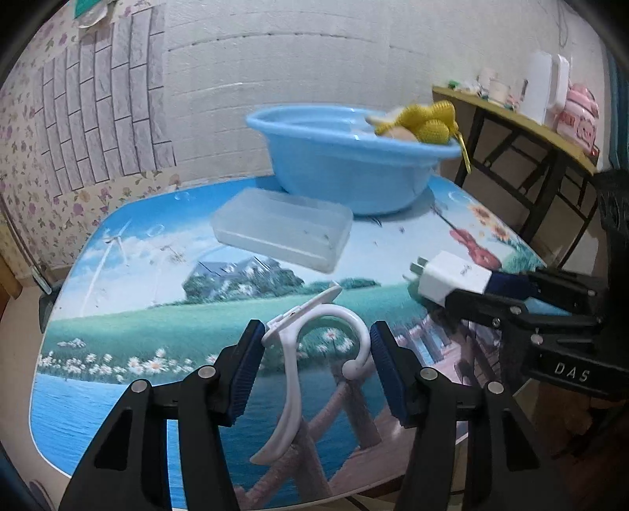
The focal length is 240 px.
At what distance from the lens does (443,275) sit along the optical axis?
0.151 meters

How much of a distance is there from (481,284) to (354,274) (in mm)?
98

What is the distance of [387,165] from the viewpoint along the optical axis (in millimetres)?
189

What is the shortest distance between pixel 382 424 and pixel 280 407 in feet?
0.185

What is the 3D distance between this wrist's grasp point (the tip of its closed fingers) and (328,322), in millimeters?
27

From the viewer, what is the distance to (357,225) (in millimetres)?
243

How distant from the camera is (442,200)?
1.020ft

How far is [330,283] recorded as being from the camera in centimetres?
18.2

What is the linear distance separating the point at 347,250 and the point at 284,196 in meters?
0.076

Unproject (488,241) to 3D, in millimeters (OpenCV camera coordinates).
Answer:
(214, -27, 244)

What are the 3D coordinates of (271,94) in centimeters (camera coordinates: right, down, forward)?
(-13.3, -50.4, 58.4)

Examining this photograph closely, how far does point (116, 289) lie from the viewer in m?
0.161

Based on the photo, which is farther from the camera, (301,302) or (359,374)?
(301,302)

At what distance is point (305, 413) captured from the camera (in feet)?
0.362

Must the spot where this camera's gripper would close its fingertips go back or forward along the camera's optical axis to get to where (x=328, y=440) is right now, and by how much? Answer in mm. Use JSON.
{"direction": "back", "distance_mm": 31}

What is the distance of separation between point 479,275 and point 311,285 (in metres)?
0.127

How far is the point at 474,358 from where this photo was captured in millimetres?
133

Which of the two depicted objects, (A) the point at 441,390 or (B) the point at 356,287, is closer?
(A) the point at 441,390

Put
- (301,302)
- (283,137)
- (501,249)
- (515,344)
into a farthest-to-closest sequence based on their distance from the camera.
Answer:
(501,249)
(283,137)
(301,302)
(515,344)

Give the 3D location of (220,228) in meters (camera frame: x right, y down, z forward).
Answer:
(-0.084, -0.030, 0.198)

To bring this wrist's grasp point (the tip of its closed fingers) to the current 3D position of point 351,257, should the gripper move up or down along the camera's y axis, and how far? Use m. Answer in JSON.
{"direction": "up", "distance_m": 0.039}

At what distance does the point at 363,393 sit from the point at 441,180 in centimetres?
39.4

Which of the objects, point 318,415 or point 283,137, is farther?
point 283,137

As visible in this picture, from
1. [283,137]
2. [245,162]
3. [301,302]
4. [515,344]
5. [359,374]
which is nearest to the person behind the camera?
[515,344]

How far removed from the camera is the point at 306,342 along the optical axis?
0.472 ft

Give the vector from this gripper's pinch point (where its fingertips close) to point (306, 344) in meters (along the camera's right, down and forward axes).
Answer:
(-0.006, 0.015, 0.012)

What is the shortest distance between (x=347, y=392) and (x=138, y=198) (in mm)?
935
